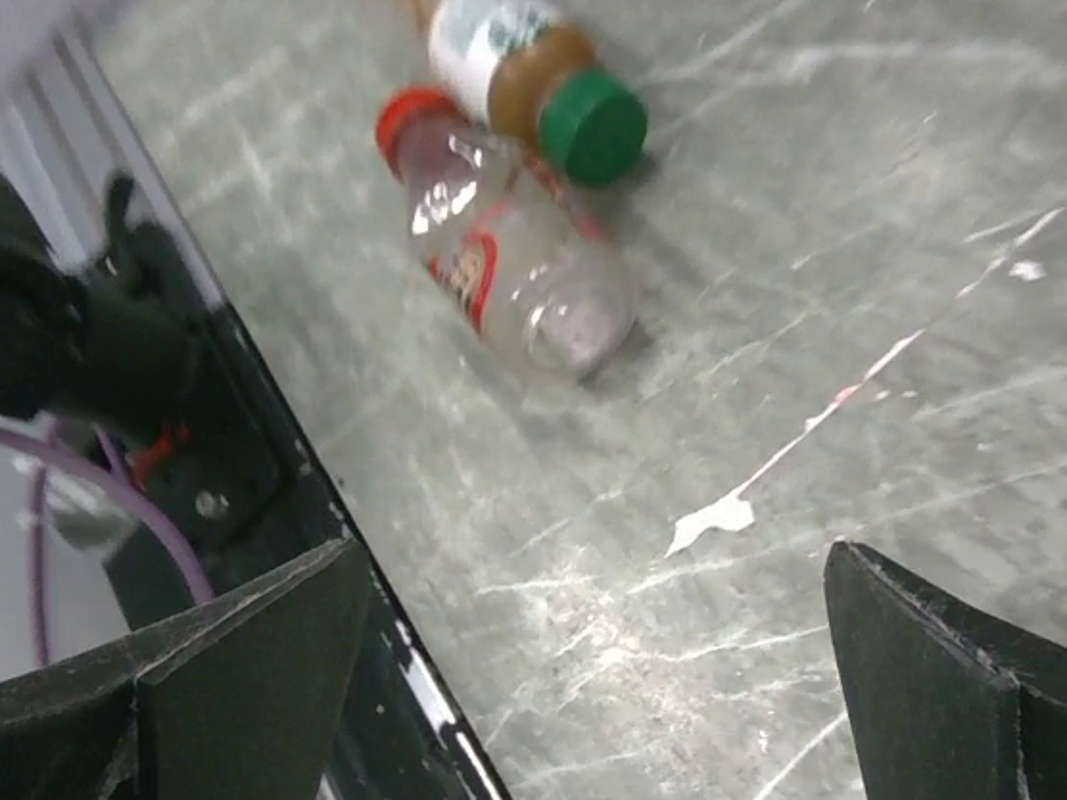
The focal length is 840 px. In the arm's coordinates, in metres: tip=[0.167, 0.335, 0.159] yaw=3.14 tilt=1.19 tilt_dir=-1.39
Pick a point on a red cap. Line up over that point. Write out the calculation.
Red cap: at (419, 100)
Spot straight below the gripper: (793, 622)
Gap right in the picture ≈ -0.133 m
Gap up in the picture ≈ 0.214 m
Picture right, in the arm's axes = (cos(yaw), sin(yaw)) = (cos(3.14), sin(3.14)) = (-1.000, 0.002)
Picture up, in the arm's axes = (-sin(yaw), cos(yaw)) = (-0.002, -1.000)
Move = gap right × picture right + gap up × picture up = -0.133 × (-1.000, 0.002) + 0.214 × (-0.002, -1.000) = (0.133, -0.214) m
New position = tip + move = (0.167, 0.335) + (0.133, -0.214) = (0.300, 0.121) m
Length of the move = √(0.133² + (-0.214)²) = 0.252 m
Lined up already (within 0.02 m)? 0.252 ≥ 0.02, so no
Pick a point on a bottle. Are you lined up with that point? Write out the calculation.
Bottle: at (515, 250)
Spot straight below the gripper: (793, 622)
Gap right in the picture ≈ -0.072 m
Gap up in the picture ≈ 0.120 m
Picture right, in the arm's axes = (cos(yaw), sin(yaw)) = (cos(3.14), sin(3.14)) = (-1.000, 0.002)
Picture up, in the arm's axes = (-sin(yaw), cos(yaw)) = (-0.002, -1.000)
Move = gap right × picture right + gap up × picture up = -0.072 × (-1.000, 0.002) + 0.120 × (-0.002, -1.000) = (0.072, -0.120) m
New position = tip + move = (0.167, 0.335) + (0.072, -0.120) = (0.239, 0.215) m
Length of the move = √(0.072² + (-0.120)²) = 0.140 m
Lined up (within 0.02 m)? 0.140 ≥ 0.02, so no
